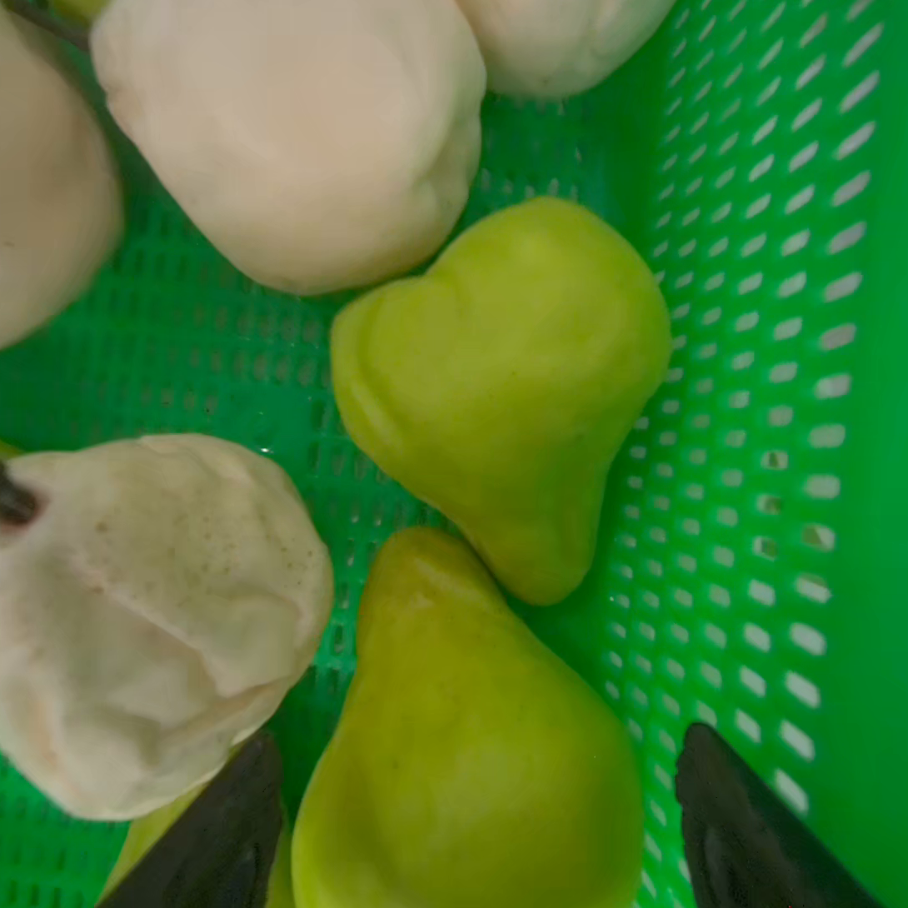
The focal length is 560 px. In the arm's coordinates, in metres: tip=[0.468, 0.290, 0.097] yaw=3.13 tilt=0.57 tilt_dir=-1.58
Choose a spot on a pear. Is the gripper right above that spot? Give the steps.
Pear: at (466, 845)
Where the gripper would land: (476, 762)
Error right in the picture ≈ -0.002 m
Error up in the picture ≈ -0.011 m
Picture right, in the arm's axes = (cos(yaw), sin(yaw)) = (cos(3.13), sin(3.13)) = (-1.000, 0.012)
Picture up, in the arm's axes = (-sin(yaw), cos(yaw)) = (-0.012, -1.000)
Move = error right × picture right + error up × picture up = -0.002 × (-1.000, 0.012) + (-0.011) × (-0.012, -1.000) = (0.002, 0.011) m
Target = tip + move = (0.468, 0.290) + (0.002, 0.011) = (0.470, 0.301) m
Distance to move = √(0.002² + 0.011²) = 0.011 m
Lined up (within 0.02 m)? 0.011 < 0.02, so yes
